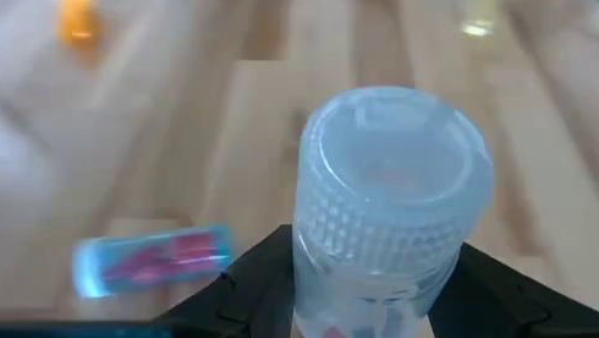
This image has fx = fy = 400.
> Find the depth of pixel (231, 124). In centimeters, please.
26.7
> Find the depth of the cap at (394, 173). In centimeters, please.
6.6
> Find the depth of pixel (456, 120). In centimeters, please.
7.2
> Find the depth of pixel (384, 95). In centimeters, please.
7.7
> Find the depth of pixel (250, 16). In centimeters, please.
35.9
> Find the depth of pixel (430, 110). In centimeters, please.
7.4
